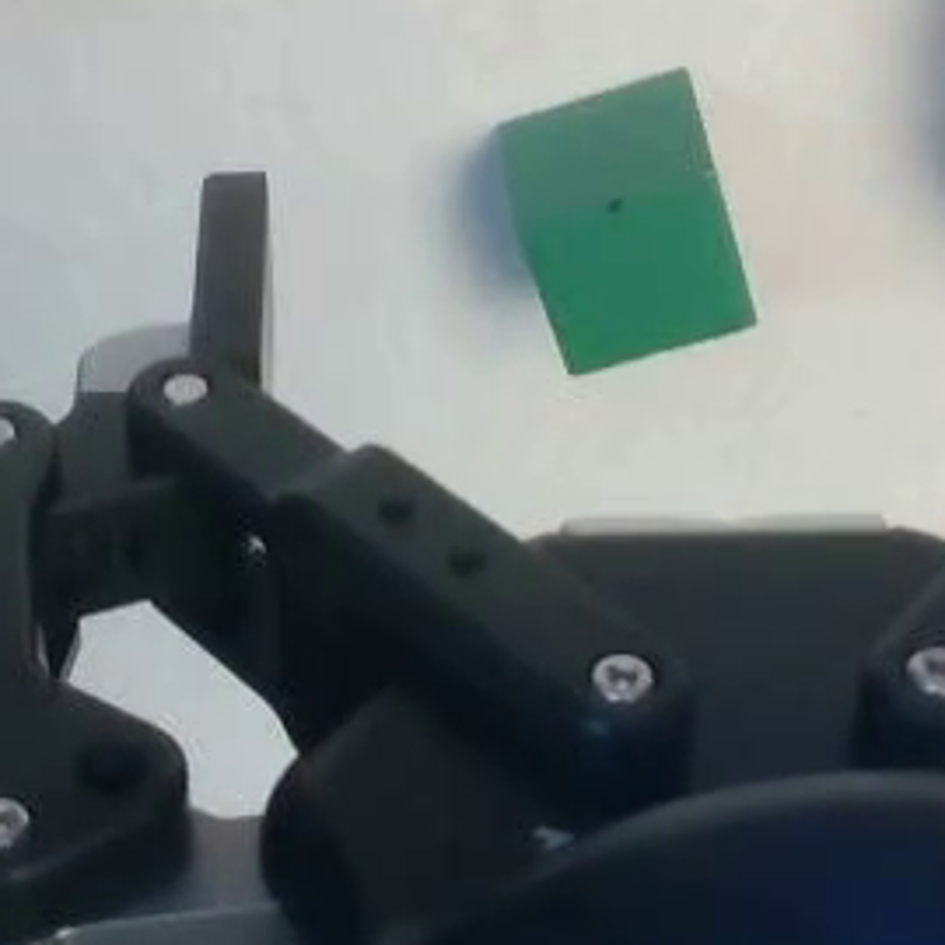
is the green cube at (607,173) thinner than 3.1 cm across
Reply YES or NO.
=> NO.
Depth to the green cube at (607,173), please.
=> 519 mm.
